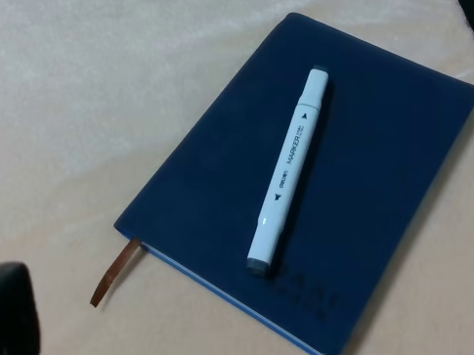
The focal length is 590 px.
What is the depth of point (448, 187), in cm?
37.9
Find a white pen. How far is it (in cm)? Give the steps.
Location: (284, 179)
Opposite edges: (275, 168), (298, 175)
Span in the image = √((298 − 275)² + (175 − 168)²) = 24 px
Real span ≈ 1.5 cm
Distance = focal length × real span / span in the image = 590 × 1.5 / 24 = 36.9 cm
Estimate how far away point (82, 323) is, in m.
0.110
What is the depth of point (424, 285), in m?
0.346
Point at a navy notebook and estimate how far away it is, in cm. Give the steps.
Location: (393, 114)
Opposite edges: (202, 116), (405, 227)
Span in the image = √((405 − 202)² + (227 − 116)²) = 231 px
Real span ≈ 14.9 cm
Distance = focal length × real span / span in the image = 590 × 14.9 / 231 = 38.1 cm
